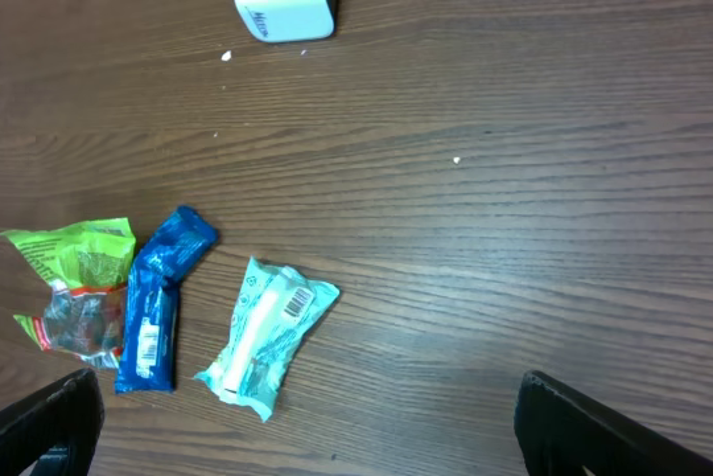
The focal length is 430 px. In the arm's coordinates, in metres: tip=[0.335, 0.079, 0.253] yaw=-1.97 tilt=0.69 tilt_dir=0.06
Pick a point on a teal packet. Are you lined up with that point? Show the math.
Teal packet: at (285, 302)
Where the gripper would land if lowered straight down: (421, 337)
Gap right in the picture ≈ -0.104 m
Gap up in the picture ≈ 0.027 m
Picture right, in the arm's axes = (cos(yaw), sin(yaw)) = (cos(-1.97), sin(-1.97)) = (-0.389, -0.921)
Picture up, in the arm's axes = (-sin(yaw), cos(yaw)) = (0.921, -0.389)
Move = gap right * picture right + gap up * picture up = -0.104 * (-0.389, -0.921) + 0.027 * (0.921, -0.389) = (0.065, 0.085) m
Target = tip + move = (0.335, 0.079) + (0.065, 0.085) = (0.400, 0.164) m
Distance to move = sqrt(0.065^2 + 0.085^2) = 0.107 m
Lined up (within 0.02 m)? 0.107 >= 0.02, so no
